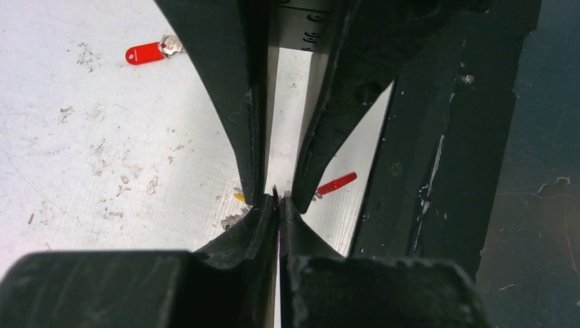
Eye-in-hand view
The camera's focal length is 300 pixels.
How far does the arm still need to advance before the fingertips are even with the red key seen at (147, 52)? approximately 23.3 cm
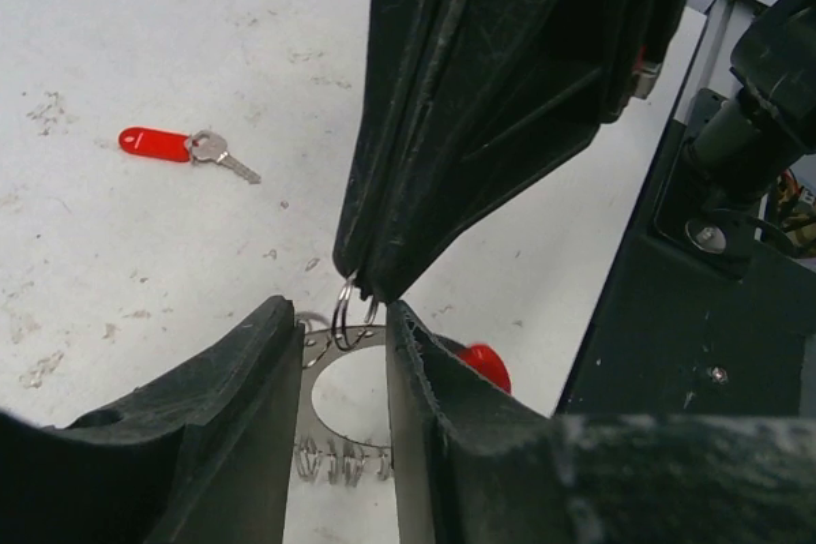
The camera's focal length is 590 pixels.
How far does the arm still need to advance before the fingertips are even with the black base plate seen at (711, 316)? approximately 12.3 cm
